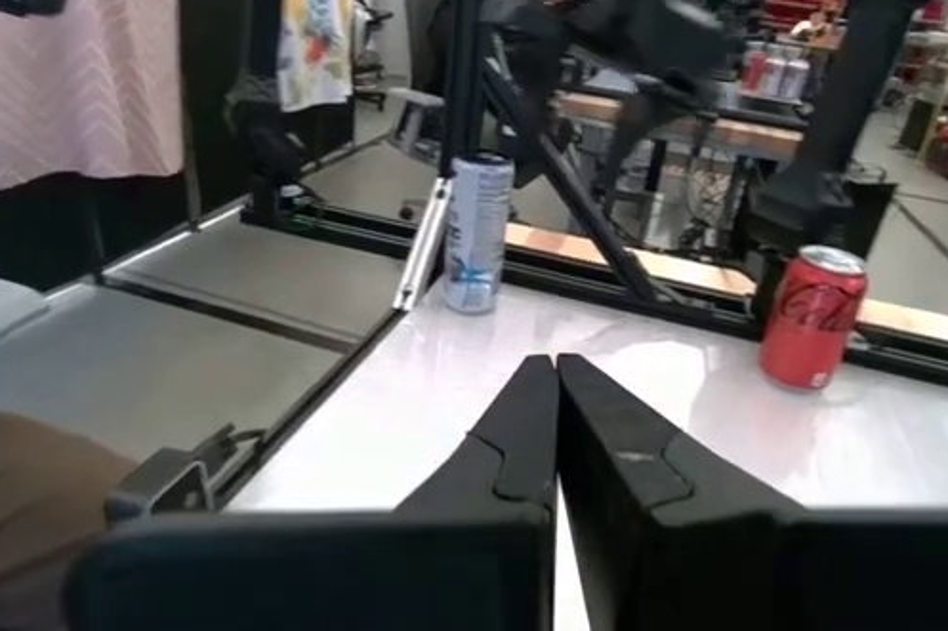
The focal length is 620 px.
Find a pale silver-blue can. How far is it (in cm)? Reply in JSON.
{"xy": [477, 231], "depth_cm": 59.3}
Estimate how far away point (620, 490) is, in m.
0.07
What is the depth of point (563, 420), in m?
0.09
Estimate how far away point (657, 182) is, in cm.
341.0
